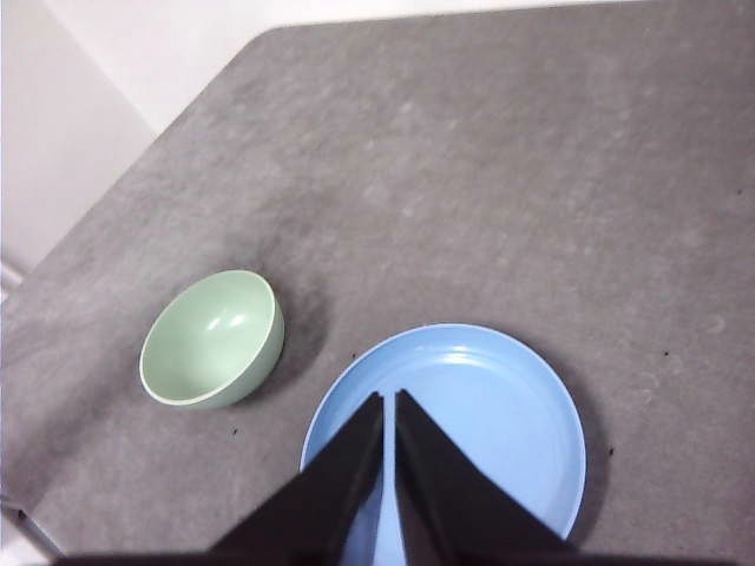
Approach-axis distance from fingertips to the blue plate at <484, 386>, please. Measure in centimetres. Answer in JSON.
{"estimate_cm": 24.4}
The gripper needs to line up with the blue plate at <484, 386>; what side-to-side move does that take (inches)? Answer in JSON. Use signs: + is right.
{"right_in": 2.9}
